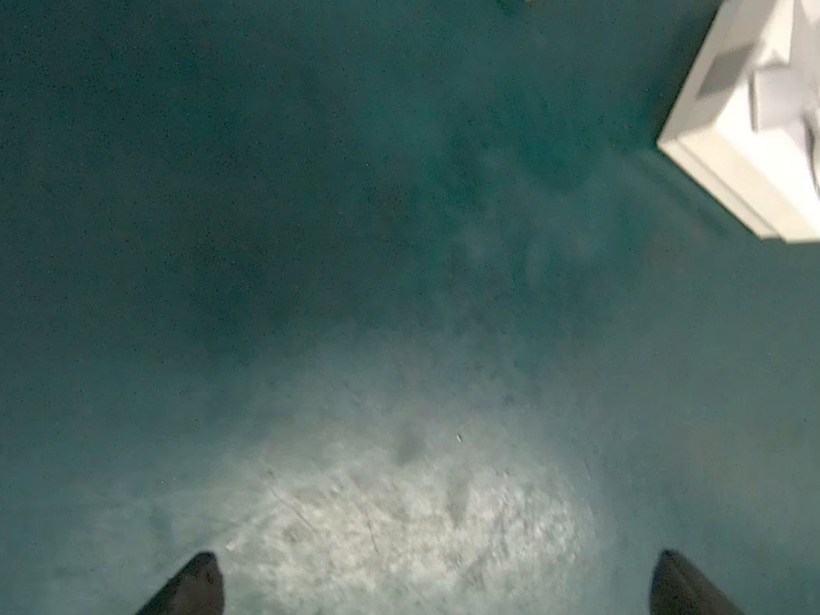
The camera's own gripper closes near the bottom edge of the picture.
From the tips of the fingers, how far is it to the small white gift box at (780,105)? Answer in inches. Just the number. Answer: 8.2
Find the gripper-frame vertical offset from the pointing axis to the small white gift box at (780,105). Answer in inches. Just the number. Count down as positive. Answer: -2.3
